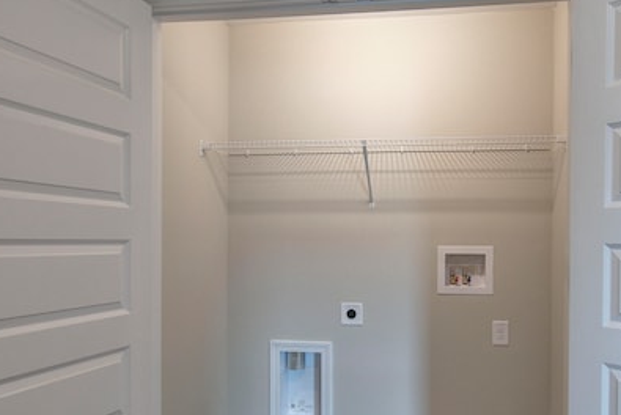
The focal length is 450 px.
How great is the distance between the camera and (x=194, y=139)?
8.26 ft

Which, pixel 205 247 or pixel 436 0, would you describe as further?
pixel 205 247

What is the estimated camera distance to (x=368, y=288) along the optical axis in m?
2.54

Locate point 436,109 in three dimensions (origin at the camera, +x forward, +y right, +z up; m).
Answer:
(2.51, 0.72, 0.55)

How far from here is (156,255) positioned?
5.92 feet

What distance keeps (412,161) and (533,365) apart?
1.33m

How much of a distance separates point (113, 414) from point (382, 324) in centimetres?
142

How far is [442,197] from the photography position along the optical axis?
246cm

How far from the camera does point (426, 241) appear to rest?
2468 millimetres

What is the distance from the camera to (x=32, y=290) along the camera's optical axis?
4.41 feet

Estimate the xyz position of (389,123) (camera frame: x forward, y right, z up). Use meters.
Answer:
(2.57, 0.46, 0.47)

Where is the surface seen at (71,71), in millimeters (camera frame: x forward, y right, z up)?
(1511, -693, 395)

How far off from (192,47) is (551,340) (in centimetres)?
244

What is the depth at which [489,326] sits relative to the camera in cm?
233

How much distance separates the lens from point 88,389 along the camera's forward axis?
149 centimetres

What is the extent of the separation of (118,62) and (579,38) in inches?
60.0

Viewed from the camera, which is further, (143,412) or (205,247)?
(205,247)

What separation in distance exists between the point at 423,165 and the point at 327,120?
62 centimetres

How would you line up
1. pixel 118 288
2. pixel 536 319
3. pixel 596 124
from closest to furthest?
pixel 596 124, pixel 118 288, pixel 536 319

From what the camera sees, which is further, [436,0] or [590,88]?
[436,0]

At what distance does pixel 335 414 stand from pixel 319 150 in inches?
61.1

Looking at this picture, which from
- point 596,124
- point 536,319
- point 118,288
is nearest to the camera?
point 596,124

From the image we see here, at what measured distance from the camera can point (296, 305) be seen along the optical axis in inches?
105
